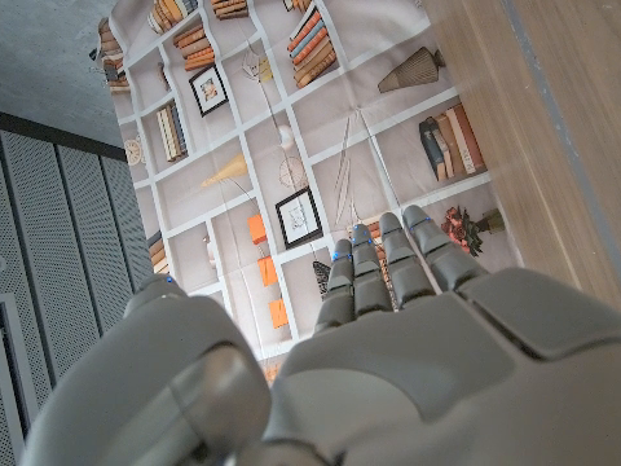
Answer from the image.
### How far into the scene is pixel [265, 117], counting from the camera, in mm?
About 719 millimetres.

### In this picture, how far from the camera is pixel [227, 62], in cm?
Looks like 78.1 centimetres.

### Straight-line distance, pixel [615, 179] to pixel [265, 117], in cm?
~64.9 centimetres

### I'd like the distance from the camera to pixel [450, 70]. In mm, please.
About 546 millimetres.

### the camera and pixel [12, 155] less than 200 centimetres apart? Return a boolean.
true

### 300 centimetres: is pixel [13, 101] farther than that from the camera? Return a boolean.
false

